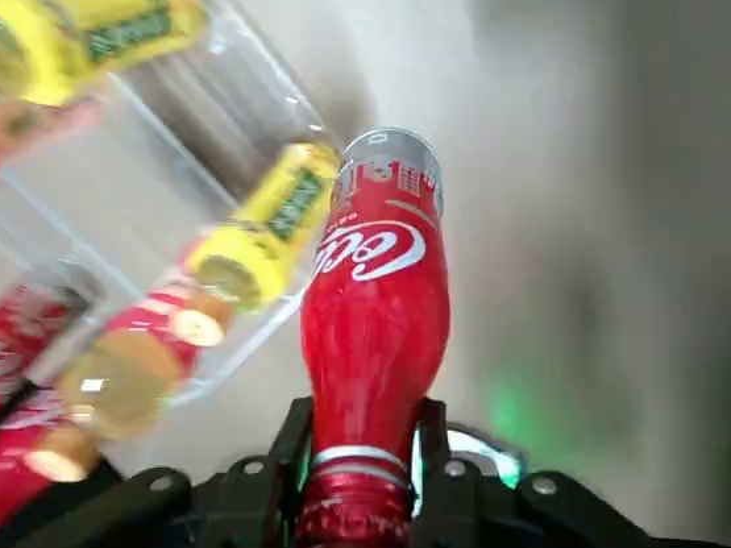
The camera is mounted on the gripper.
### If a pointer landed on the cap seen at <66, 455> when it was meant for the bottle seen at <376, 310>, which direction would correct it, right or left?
right

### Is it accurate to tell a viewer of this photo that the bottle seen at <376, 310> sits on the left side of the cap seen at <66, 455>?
no

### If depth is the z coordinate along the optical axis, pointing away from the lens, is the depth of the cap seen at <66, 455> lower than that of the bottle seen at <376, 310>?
no

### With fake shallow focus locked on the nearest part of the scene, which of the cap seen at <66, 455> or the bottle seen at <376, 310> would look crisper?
the bottle

